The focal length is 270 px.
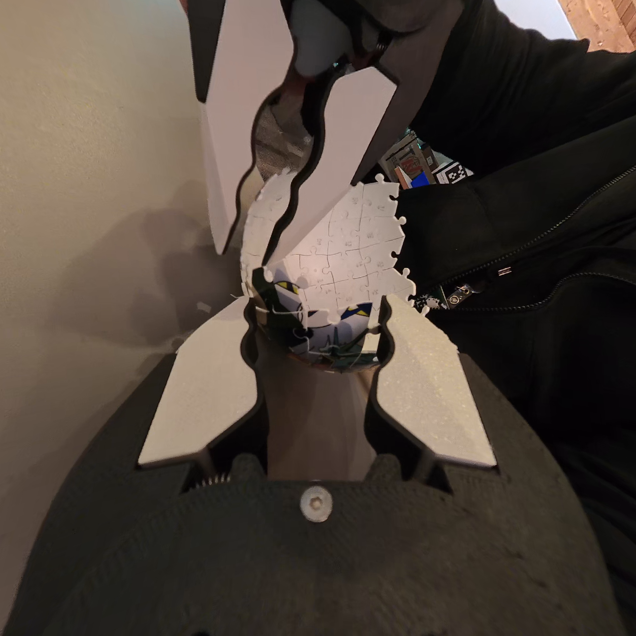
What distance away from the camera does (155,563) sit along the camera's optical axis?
42 millimetres

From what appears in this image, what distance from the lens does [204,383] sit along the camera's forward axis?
7.8cm

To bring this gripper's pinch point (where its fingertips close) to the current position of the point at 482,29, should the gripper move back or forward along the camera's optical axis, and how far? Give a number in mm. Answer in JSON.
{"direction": "forward", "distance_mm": 91}

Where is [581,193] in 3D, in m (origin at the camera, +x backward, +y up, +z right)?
(-0.256, 0.119, 0.253)

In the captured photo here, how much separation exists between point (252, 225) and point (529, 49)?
0.335 metres

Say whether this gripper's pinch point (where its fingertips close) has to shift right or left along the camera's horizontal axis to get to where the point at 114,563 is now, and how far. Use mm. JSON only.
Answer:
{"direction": "left", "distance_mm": 32}

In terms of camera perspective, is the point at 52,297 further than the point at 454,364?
Yes

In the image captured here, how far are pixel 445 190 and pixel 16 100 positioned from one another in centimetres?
36.0

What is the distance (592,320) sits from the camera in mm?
258

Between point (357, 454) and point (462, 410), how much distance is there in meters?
0.177

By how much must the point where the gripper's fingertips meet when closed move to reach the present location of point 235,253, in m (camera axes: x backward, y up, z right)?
(-0.053, 0.037, -0.061)

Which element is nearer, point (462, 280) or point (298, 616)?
point (298, 616)

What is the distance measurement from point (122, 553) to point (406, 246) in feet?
1.105

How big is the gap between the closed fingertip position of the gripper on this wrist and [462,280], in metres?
0.223

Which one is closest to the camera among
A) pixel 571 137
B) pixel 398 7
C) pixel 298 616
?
pixel 298 616

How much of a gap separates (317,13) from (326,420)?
8.82 inches

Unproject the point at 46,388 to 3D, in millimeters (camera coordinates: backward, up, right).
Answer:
(-96, -25, -97)

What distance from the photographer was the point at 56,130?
0.131 metres

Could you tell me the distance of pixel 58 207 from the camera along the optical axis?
4.70 inches

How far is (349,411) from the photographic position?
23.6 centimetres

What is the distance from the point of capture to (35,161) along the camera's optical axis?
11.9 centimetres

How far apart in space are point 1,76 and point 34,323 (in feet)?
0.392

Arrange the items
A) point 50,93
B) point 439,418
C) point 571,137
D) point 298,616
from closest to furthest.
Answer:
point 298,616, point 439,418, point 50,93, point 571,137

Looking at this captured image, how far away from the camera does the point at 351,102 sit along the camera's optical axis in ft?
0.362

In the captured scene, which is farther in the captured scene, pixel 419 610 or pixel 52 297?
pixel 52 297

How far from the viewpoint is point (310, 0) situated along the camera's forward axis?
10.1 centimetres

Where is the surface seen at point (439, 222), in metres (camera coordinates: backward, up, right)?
(-0.310, 0.111, 0.141)
